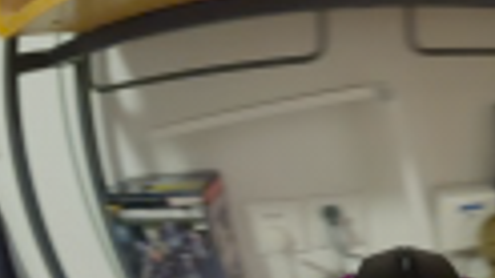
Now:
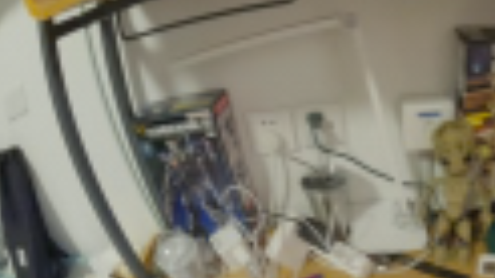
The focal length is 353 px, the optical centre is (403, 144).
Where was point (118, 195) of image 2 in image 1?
out of view
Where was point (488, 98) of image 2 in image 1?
out of view
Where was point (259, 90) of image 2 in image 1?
[261, 175]
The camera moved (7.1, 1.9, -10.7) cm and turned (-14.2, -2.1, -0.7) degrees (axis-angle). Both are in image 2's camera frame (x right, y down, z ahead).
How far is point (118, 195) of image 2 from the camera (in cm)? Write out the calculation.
Same point in image 1: out of view, so can't triangulate
Depth ≈ 59.1 cm
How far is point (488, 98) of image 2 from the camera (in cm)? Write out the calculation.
Same point in image 1: out of view, so can't triangulate
Depth ≈ 58.2 cm
